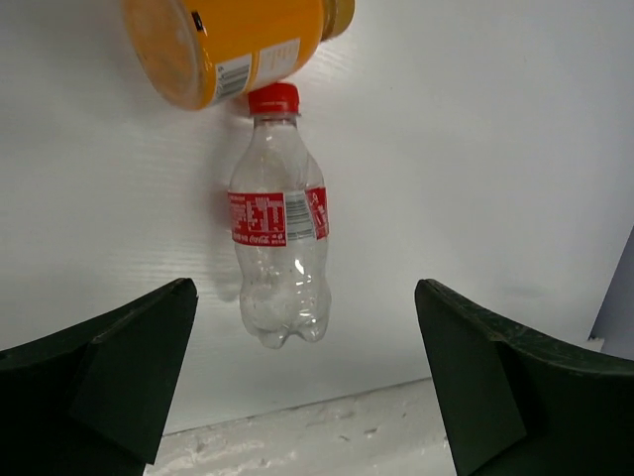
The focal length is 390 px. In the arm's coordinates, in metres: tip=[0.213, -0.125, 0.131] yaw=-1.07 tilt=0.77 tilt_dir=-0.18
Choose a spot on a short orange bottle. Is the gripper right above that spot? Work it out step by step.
Short orange bottle: at (234, 45)
Where the gripper would land: (209, 217)
Gap right in the picture: about -0.005 m (as if seen from straight overhead; perspective puts the point's pixel right of the landing spot)
Gap up in the picture: about 0.091 m
Picture right, in the arm's axes = (cos(yaw), sin(yaw)) = (cos(-1.07), sin(-1.07)) = (0.480, -0.877)
Picture up, in the arm's axes = (-sin(yaw), cos(yaw)) = (0.877, 0.480)
Move = gap right * picture right + gap up * picture up = -0.005 * (0.480, -0.877) + 0.091 * (0.877, 0.480) = (0.077, 0.048) m
Target = tip + move = (0.213, -0.125) + (0.077, 0.048) = (0.290, -0.077) m
Distance to move = sqrt(0.077^2 + 0.048^2) = 0.091 m
Lined up (within 0.02 m)? 0.091 >= 0.02, so no
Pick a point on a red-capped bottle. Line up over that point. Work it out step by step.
Red-capped bottle: at (278, 260)
Where the gripper would land: (209, 217)
Gap right in the picture: about 0.024 m
Gap up in the picture: about -0.017 m
Picture right, in the arm's axes = (cos(yaw), sin(yaw)) = (cos(-1.07), sin(-1.07)) = (0.480, -0.877)
Picture up, in the arm's axes = (-sin(yaw), cos(yaw)) = (0.877, 0.480)
Move = gap right * picture right + gap up * picture up = 0.024 * (0.480, -0.877) + (-0.017) * (0.877, 0.480) = (-0.003, -0.029) m
Target = tip + move = (0.213, -0.125) + (-0.003, -0.029) = (0.210, -0.154) m
Distance to move = sqrt((-0.003)^2 + (-0.029)^2) = 0.029 m
Lined up already (within 0.02 m)? 0.029 >= 0.02, so no
